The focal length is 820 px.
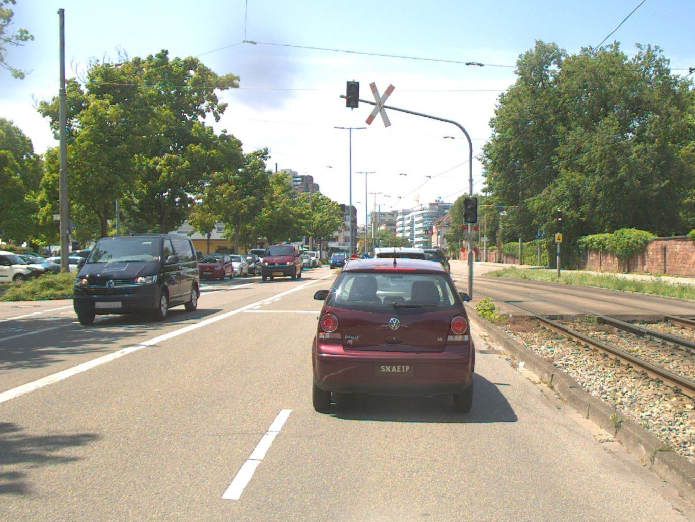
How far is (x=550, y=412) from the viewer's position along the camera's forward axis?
8461mm

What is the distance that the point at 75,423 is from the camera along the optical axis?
7578 mm

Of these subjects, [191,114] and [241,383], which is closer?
[241,383]

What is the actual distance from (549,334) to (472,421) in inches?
360

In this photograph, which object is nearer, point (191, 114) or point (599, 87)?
point (191, 114)

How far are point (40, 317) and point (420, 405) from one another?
16.3 metres

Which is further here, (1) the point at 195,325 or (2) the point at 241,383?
(1) the point at 195,325

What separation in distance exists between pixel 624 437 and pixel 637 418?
35 centimetres

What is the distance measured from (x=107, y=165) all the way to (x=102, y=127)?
7.49 ft

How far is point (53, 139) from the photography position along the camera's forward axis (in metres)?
36.5

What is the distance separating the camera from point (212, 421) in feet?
24.9

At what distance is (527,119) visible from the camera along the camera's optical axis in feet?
213

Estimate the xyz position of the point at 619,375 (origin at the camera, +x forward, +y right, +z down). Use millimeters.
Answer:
(10343, 3488, 1403)

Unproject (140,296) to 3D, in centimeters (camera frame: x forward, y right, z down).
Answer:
(1872, -458, 75)

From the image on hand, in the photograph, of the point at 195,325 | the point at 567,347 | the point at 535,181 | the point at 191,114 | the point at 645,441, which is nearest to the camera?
the point at 645,441

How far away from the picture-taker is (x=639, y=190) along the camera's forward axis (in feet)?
195

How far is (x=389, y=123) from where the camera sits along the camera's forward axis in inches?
985

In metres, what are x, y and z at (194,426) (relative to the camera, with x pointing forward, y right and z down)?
(7.40, -1.34, 1.39)

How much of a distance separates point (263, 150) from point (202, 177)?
16753 millimetres

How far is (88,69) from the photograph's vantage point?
124 feet

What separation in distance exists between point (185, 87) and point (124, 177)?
12096mm

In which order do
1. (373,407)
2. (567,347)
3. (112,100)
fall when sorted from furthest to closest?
(112,100), (567,347), (373,407)

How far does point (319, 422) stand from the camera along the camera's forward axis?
7610 mm
